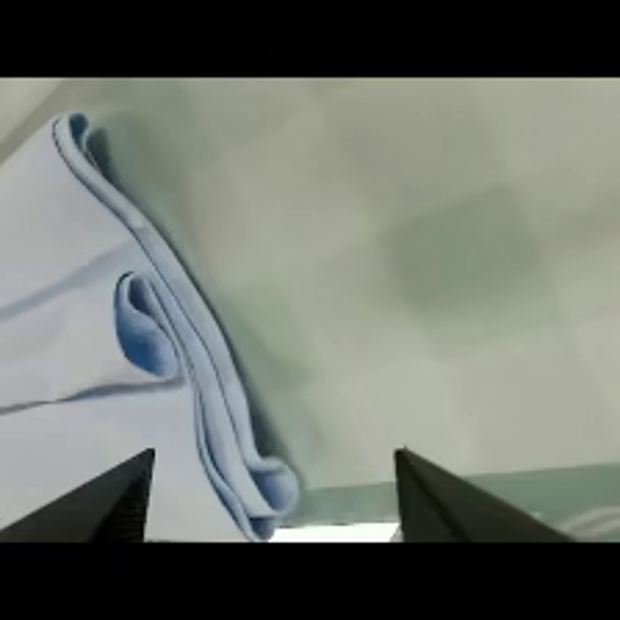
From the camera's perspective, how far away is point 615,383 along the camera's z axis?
0.598 feet

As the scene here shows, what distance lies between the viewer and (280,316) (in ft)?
0.776

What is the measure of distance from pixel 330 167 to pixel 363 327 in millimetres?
55

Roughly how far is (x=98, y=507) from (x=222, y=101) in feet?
0.443

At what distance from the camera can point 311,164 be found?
0.662ft

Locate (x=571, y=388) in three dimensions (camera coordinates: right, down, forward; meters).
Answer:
(0.090, 0.013, 0.190)

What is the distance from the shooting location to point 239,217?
226 mm

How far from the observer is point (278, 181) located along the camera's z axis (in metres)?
0.211

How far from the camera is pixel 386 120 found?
7.21 inches

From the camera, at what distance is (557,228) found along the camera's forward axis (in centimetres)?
17.2

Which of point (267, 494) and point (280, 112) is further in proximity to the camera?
point (267, 494)

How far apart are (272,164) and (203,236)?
0.044 m

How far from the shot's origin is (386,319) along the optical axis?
21.3 cm

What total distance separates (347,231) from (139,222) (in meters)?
0.088

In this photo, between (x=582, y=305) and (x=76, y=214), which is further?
(x=76, y=214)

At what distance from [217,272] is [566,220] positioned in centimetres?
12.4

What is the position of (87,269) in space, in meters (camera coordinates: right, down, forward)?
(-0.080, -0.033, 0.279)

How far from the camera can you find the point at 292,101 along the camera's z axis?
0.196 m

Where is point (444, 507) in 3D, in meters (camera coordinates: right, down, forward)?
(0.043, 0.040, 0.157)

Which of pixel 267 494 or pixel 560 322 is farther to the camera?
pixel 267 494

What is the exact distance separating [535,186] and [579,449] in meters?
0.083
